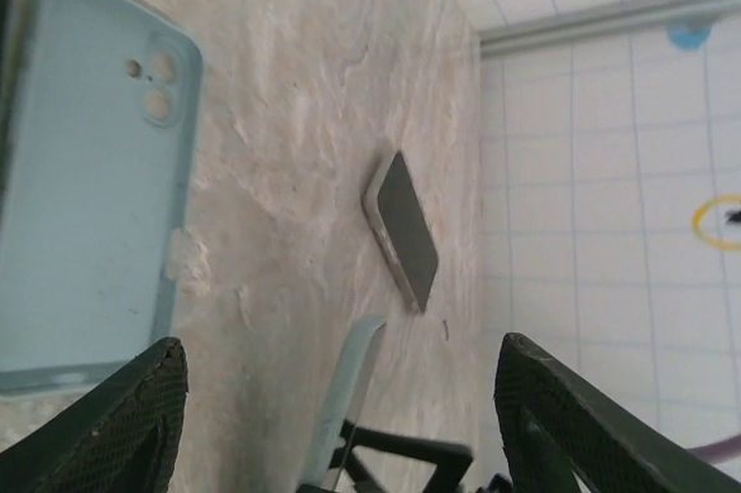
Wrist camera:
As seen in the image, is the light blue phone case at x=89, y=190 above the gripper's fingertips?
Yes.
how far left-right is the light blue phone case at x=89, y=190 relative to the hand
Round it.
Probably 4 inches to the left.
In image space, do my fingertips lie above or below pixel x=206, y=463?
In the photo, the fingertips are above pixel x=206, y=463.
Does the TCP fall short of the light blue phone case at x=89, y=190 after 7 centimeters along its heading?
Yes
